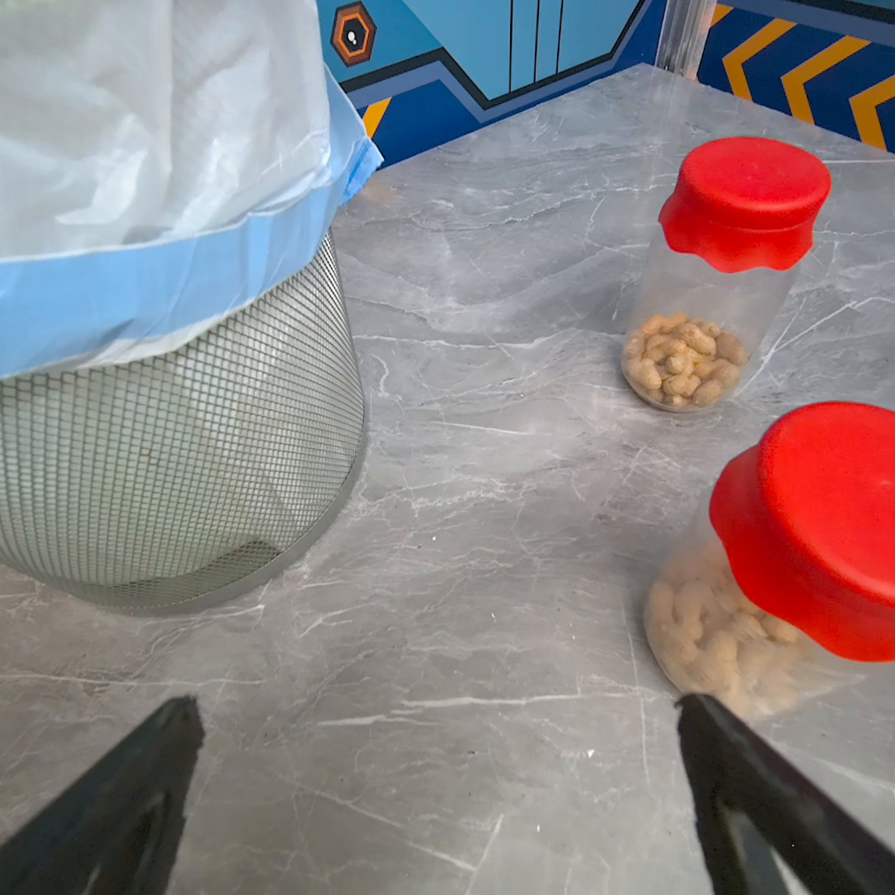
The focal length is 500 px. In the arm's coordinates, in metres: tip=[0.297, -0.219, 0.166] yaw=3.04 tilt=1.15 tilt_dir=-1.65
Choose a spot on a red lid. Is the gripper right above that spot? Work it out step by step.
Red lid: at (868, 523)
Going straight down, the gripper lands at: (464, 807)
Gap right in the picture ~ 0.119 m
Gap up in the picture ~ 0.049 m
Picture right, in the arm's axes = (cos(yaw), sin(yaw)) = (cos(3.04), sin(3.04)) = (-0.995, 0.101)
Picture up, in the arm's axes = (-sin(yaw), cos(yaw)) = (-0.101, -0.995)
Move = gap right * picture right + gap up * picture up = 0.119 * (-0.995, 0.101) + 0.049 * (-0.101, -0.995) = (-0.123, -0.037) m
New position = tip + move = (0.297, -0.219) + (-0.123, -0.037) = (0.174, -0.256) m
Length of the move = sqrt((-0.123)**2 + (-0.037)**2) = 0.128 m
Lined up (within 0.02 m)? 0.128 >= 0.02, so no
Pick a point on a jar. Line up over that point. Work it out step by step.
Jar: at (753, 188)
Going straight down, the gripper lands at: (464, 807)
Gap right in the picture ~ 0.145 m
Gap up in the picture ~ 0.209 m
Picture right, in the arm's axes = (cos(yaw), sin(yaw)) = (cos(3.04), sin(3.04)) = (-0.995, 0.101)
Picture up, in the arm's axes = (-sin(yaw), cos(yaw)) = (-0.101, -0.995)
Move = gap right * picture right + gap up * picture up = 0.145 * (-0.995, 0.101) + 0.209 * (-0.101, -0.995) = (-0.165, -0.193) m
New position = tip + move = (0.297, -0.219) + (-0.165, -0.193) = (0.132, -0.412) m
Length of the move = sqrt((-0.165)**2 + (-0.193)**2) = 0.254 m
Lined up before the move (within 0.02 m)? 0.254 >= 0.02, so no
